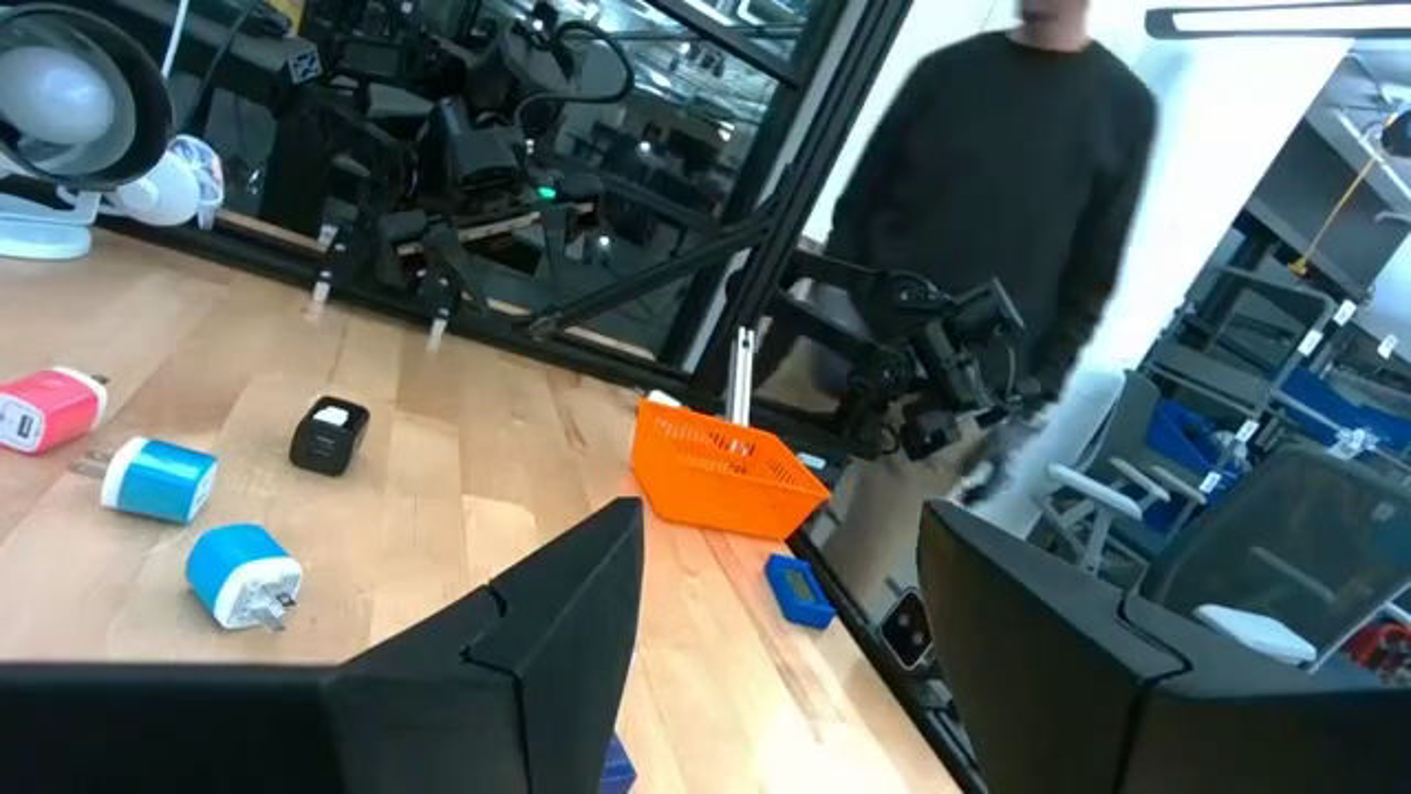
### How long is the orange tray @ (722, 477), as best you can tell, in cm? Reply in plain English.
Measured along its longest side, the orange tray @ (722, 477) is about 16.8 cm.

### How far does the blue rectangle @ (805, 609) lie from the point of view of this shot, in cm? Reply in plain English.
In camera coordinates, the blue rectangle @ (805, 609) has a depth of 51.0 cm.

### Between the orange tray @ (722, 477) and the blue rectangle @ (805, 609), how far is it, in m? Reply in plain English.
As the crow flies, the blue rectangle @ (805, 609) to the orange tray @ (722, 477) is 0.119 m.

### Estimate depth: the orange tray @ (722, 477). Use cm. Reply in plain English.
The orange tray @ (722, 477) appears at a camera distance of 56.2 cm.

